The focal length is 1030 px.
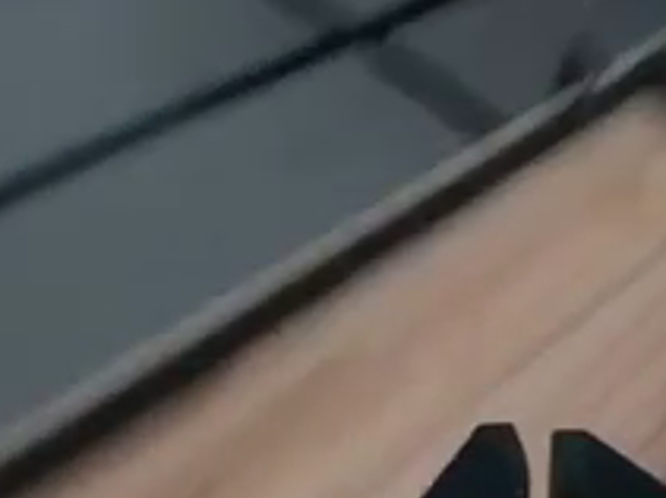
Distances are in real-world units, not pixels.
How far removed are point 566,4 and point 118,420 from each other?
2.298 meters

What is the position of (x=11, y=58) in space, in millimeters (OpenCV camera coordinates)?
(-686, -408, 2309)

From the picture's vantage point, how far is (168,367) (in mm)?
652

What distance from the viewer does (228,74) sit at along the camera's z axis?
2.350 meters

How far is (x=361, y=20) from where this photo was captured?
2.531 m

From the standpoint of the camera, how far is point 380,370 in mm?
682

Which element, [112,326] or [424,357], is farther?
[112,326]

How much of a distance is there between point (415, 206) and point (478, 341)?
12.3 cm

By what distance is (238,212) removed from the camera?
6.687 feet

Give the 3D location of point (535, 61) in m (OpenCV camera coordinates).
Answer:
(0.496, -0.455, 2.477)

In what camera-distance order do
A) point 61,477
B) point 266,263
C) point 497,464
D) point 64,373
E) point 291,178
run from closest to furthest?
point 497,464 → point 61,477 → point 64,373 → point 266,263 → point 291,178

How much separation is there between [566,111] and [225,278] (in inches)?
44.53

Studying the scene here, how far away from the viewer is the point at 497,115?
7.592 ft

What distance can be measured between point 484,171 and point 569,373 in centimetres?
19.5

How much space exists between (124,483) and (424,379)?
202 mm

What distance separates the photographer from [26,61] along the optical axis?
7.564 ft

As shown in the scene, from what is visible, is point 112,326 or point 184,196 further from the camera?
point 184,196

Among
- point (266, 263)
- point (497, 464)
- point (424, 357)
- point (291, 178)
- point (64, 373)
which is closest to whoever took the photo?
point (497, 464)

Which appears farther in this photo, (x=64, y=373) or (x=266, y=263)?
(x=266, y=263)

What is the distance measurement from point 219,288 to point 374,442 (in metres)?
1.271

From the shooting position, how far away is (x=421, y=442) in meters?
0.643

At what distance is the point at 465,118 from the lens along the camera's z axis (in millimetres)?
2305

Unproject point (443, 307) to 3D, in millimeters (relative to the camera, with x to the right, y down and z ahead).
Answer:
(80, 42, 725)
